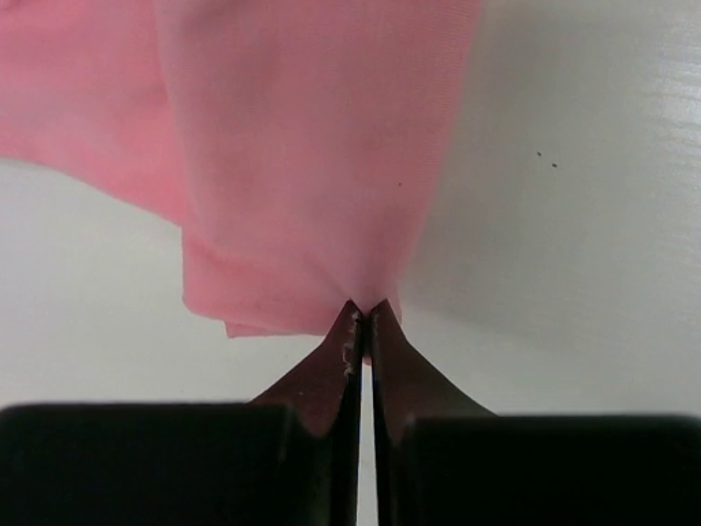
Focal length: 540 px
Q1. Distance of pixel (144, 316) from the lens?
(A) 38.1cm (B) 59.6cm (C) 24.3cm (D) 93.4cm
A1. C

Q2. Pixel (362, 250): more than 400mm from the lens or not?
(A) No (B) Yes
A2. A

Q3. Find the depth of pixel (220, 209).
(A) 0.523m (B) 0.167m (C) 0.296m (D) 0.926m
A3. B

